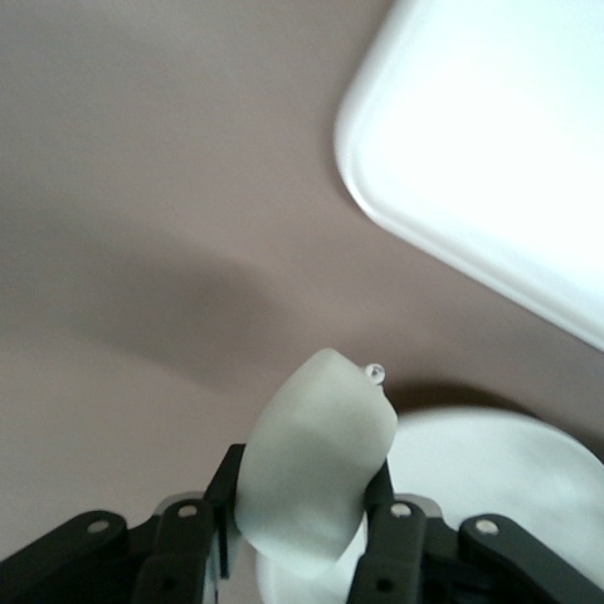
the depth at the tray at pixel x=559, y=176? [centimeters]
20.6 cm
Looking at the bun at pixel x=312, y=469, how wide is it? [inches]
1.3 in
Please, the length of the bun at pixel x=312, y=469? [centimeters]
5.7 cm
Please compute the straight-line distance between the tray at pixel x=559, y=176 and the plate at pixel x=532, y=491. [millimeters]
166 mm
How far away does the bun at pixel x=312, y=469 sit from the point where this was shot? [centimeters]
12.8 cm
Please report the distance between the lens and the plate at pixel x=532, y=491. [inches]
10.3 in
